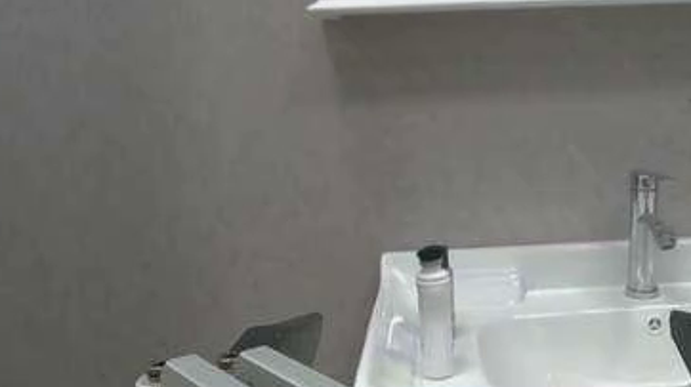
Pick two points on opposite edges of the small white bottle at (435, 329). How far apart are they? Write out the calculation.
Actual span: about 13.7 cm
Endpoints: (434, 246), (437, 378)
Span in pixels = sqrt((437 - 434)^2 + (378 - 246)^2) = 132 px
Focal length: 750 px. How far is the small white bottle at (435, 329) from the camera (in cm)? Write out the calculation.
Distance from the camera = focal length * actual span / span in pixels = 750 * 13.7 / 132 = 77.8 cm
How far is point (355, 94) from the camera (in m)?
1.026
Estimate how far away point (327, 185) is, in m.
1.035
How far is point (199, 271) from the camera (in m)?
1.029
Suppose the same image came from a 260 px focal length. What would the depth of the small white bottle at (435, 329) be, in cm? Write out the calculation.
Distance from the camera = focal length * actual span / span in pixels = 260 * 13.7 / 132 = 27.0 cm
